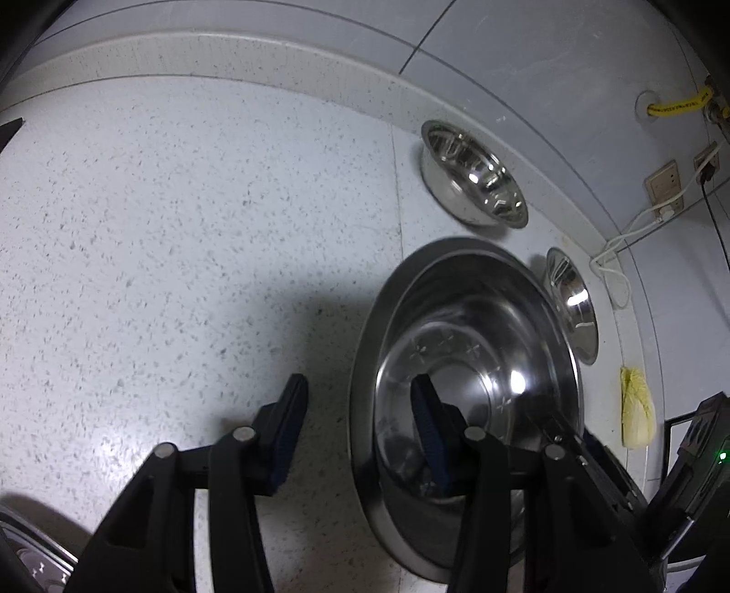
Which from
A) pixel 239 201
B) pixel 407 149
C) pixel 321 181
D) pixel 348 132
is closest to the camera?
pixel 239 201

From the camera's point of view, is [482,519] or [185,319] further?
[185,319]

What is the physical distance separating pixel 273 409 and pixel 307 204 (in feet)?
0.381

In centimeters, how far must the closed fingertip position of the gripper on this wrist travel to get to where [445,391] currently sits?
5.1

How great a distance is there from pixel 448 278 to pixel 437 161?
10.9cm

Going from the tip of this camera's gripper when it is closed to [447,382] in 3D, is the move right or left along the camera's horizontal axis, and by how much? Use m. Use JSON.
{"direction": "right", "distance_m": 0.049}

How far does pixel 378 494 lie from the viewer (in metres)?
0.070

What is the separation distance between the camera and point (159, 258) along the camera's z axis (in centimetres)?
10.8

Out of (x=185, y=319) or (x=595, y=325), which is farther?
(x=595, y=325)

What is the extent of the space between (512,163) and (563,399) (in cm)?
26.3

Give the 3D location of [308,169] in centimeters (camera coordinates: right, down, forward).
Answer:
(-3.5, -9.0, 16.5)

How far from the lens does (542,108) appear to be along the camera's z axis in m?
0.197

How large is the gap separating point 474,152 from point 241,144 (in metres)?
0.205

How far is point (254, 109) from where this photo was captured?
166 millimetres

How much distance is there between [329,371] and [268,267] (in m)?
0.058

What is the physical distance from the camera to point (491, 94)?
19.9cm

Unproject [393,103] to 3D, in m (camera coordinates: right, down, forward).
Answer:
(0.029, -0.191, 0.211)

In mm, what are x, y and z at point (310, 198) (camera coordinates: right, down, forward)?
(-31, -65, 157)

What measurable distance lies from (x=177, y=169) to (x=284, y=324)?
0.116m

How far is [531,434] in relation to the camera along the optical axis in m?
0.140

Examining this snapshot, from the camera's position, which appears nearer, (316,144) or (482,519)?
(482,519)

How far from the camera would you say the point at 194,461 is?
0.065 meters

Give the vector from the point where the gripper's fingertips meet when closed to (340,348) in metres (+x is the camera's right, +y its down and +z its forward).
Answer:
(-0.010, -0.015, 0.003)

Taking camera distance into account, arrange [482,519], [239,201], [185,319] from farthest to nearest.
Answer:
1. [239,201]
2. [185,319]
3. [482,519]

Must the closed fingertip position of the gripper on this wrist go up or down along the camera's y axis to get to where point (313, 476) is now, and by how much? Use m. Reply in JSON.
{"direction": "down", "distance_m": 0.041}

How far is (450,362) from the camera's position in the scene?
0.501ft

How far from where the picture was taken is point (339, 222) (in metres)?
0.160
